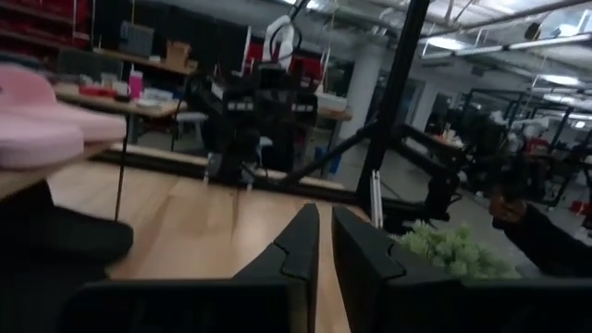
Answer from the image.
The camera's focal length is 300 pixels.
> What's the move from fingertips to the black slide at (55,240), per gripper axis in centimetres? Reply in plain English.
To bring the fingertips to the black slide at (55,240), the gripper must move 30.8 centimetres to the left, 15.1 centimetres down and 21.4 centimetres forward.
> How far into the scene is the pink slide at (38,139), counting from the camera in centimetres? Reply in plain English.
The range from the camera to the pink slide at (38,139) is 25.6 centimetres.
> For alignment with the plant, how should the TCP move sideways and vertically in the tool frame in centimetres? Reply in plain English.
To face the plant head-on, the hand should translate 17.8 centimetres to the right and 16.1 centimetres down.
> Lateral shift needed to align the end effector with the pink slide at (38,139) in centimetres? Reply in plain English.
The sideways correction needed to align the end effector with the pink slide at (38,139) is 23.6 centimetres to the left.
